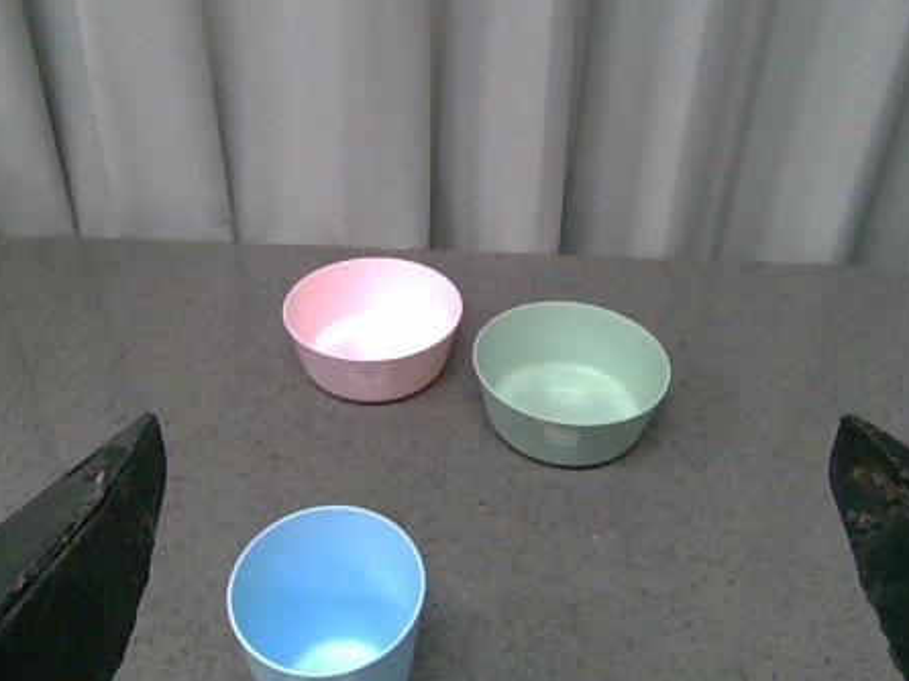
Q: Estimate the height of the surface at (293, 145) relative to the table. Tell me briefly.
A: The surface at (293, 145) is 0.091 metres above the table.
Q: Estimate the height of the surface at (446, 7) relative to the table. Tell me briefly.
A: The surface at (446, 7) is 0.203 metres above the table.
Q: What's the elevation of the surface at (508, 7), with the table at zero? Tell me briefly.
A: The surface at (508, 7) is 0.209 metres above the table.
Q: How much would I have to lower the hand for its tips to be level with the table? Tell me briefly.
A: To bring its tips level with the table, the hand must descend 0.283 metres.
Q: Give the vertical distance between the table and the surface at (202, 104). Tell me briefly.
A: Relative to the table, the height of the surface at (202, 104) is 0.126 metres.
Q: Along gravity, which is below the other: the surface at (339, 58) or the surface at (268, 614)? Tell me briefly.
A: The one that's lower is the surface at (268, 614).
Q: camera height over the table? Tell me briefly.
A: The lens's height over the table is 0.353 metres.
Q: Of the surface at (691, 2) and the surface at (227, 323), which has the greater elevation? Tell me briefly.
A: The one that's higher is the surface at (691, 2).
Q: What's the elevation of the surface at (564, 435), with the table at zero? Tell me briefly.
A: The surface at (564, 435) is 0.031 metres above the table.
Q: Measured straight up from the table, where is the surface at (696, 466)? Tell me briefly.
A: Measured up from the table, the surface at (696, 466) is at 0.000 metres.
